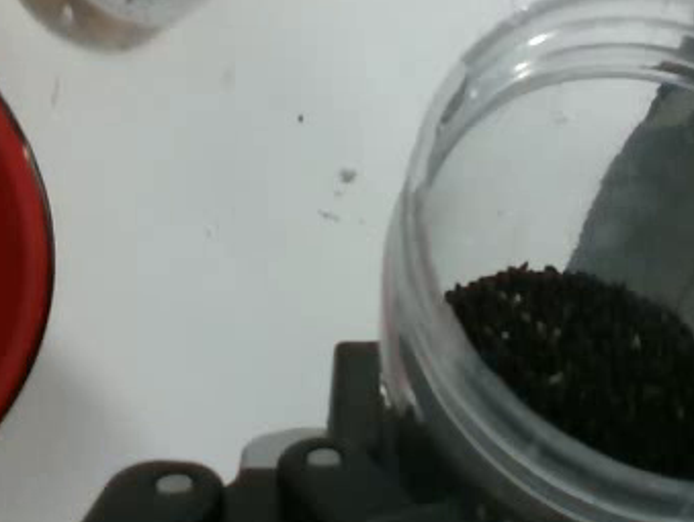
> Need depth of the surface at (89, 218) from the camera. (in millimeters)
418 mm
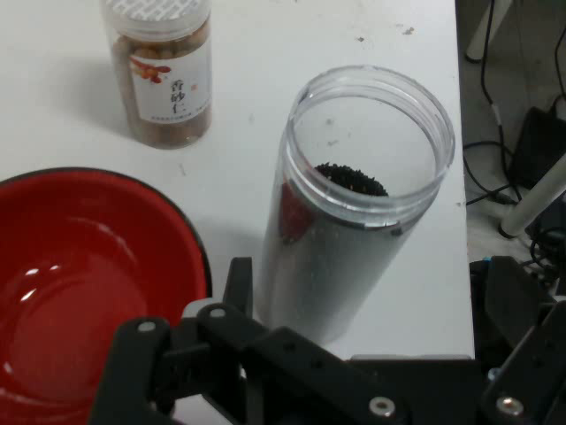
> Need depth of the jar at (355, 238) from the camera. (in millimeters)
201 mm
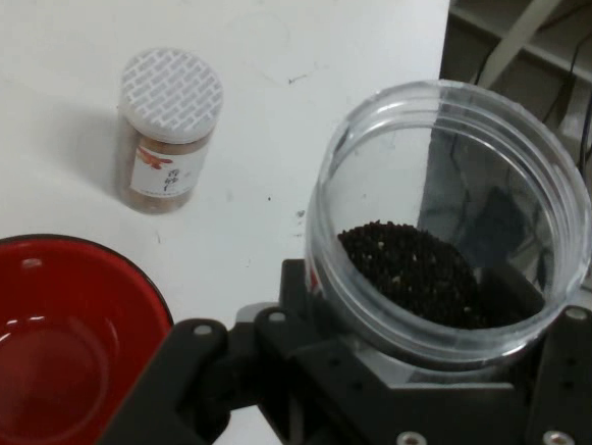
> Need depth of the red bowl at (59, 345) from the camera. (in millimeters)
408 mm
